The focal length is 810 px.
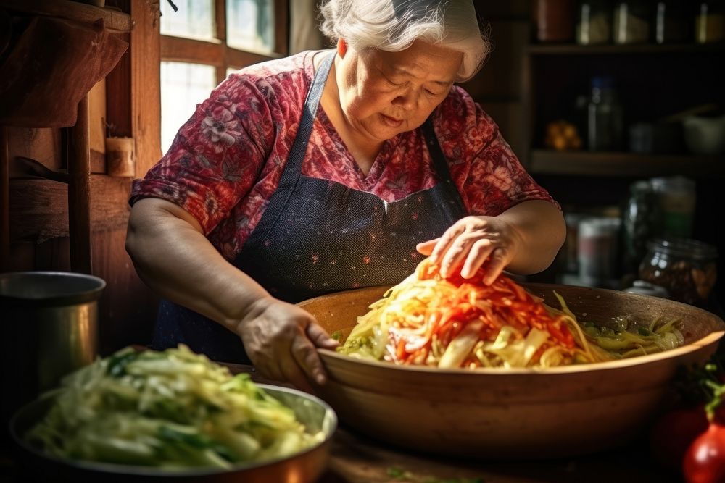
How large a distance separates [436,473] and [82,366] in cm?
66

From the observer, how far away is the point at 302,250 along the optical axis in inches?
85.5

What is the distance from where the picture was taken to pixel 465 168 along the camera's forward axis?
96.0 inches

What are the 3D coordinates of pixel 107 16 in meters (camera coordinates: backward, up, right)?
(-1.96, 0.55, -0.62)

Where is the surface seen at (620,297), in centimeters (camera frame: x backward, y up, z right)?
(-214, -15, 69)

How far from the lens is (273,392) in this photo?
143 cm

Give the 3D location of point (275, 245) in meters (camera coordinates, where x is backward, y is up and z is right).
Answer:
(-2.16, -0.01, -0.23)

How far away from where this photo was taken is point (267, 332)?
5.20 ft

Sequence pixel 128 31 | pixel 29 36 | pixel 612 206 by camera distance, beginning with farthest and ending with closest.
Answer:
pixel 612 206 > pixel 128 31 > pixel 29 36

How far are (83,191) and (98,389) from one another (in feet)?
3.33

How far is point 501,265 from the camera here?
1901 millimetres

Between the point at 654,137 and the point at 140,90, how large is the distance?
3259mm

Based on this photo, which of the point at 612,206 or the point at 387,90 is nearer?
the point at 387,90

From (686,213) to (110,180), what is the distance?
11.1 ft

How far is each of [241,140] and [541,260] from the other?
2.90 feet

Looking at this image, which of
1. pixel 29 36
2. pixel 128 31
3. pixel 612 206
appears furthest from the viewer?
pixel 612 206

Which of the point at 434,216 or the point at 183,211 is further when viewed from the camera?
the point at 434,216

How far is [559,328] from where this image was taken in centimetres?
176

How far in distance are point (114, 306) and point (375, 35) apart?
1320mm

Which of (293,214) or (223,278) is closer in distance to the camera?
(223,278)

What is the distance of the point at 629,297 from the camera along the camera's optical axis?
213 cm

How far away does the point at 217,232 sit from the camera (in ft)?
7.28

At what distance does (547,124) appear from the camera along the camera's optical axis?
17.1 feet
